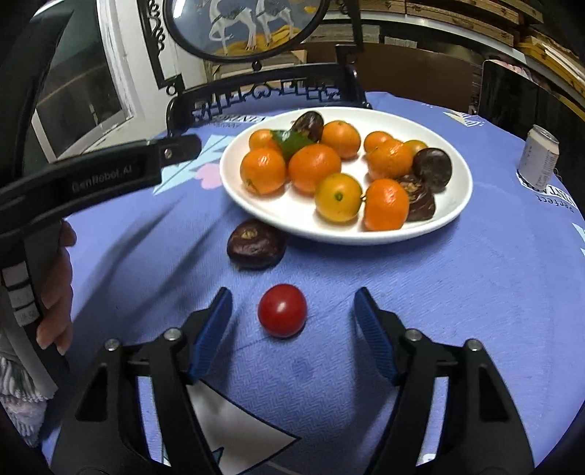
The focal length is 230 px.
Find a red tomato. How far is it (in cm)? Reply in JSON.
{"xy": [283, 306], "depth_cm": 11.5}
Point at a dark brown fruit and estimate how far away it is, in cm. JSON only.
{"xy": [431, 164], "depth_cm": 16.3}
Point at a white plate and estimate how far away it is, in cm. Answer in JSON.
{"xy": [289, 212], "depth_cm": 18.5}
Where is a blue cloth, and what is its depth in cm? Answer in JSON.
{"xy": [468, 274], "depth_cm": 13.1}
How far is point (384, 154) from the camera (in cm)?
17.3
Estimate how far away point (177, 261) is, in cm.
17.4
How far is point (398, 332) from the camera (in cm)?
8.0
